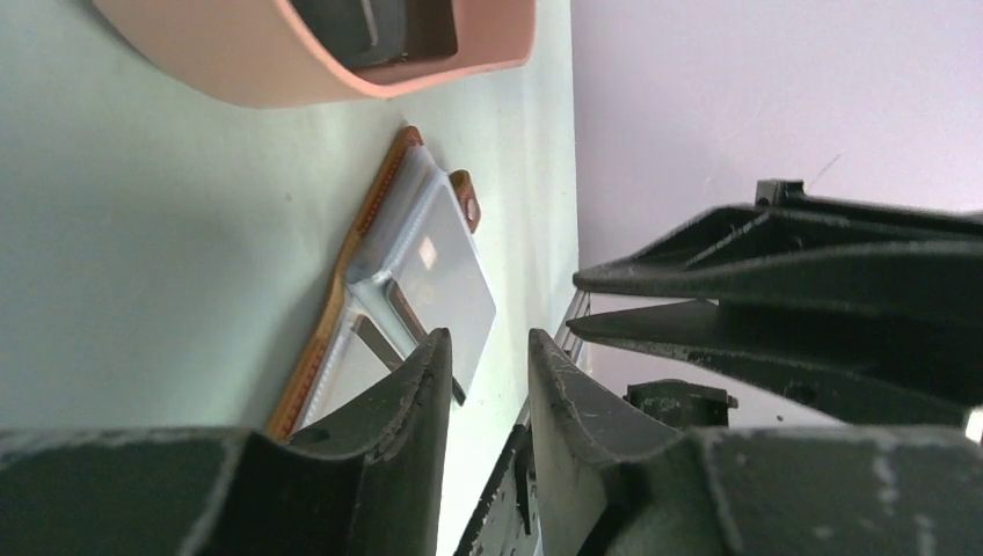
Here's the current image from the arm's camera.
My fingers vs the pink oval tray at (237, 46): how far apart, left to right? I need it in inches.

1.7 in left.

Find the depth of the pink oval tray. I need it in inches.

3.4 in.

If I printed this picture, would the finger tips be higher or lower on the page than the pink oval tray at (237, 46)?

Lower.

